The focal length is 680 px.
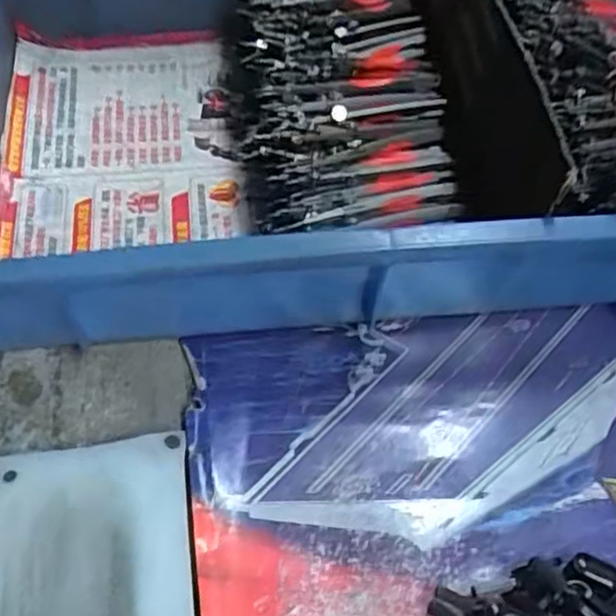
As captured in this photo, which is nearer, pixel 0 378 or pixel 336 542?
pixel 336 542

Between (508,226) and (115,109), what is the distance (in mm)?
284

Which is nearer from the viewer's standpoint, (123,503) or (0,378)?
(123,503)

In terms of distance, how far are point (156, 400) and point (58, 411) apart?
49 millimetres

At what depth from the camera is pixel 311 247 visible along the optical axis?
305 millimetres

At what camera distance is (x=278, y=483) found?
12.56 inches

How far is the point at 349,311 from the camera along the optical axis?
1.199ft

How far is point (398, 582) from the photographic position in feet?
0.964

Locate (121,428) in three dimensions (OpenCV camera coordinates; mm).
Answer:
(-94, 61, 333)

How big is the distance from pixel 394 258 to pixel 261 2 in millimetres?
225

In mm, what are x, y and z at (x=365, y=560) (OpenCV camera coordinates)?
(26, 116, 300)

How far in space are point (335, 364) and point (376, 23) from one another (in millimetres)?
213

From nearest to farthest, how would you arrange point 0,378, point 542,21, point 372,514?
point 372,514 < point 0,378 < point 542,21

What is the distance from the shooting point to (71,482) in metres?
0.305

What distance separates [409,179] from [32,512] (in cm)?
25.8

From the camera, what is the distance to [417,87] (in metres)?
0.412

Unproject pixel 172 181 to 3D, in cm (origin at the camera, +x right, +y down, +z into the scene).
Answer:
(-8.5, -7.6, 43.0)

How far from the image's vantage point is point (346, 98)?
39.2cm

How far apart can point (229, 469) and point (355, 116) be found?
204 millimetres

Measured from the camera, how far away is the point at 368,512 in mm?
313

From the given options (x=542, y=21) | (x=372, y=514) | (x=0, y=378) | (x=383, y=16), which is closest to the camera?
(x=372, y=514)

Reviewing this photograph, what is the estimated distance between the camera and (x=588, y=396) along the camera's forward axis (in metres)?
0.358

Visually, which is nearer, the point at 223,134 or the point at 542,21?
the point at 542,21
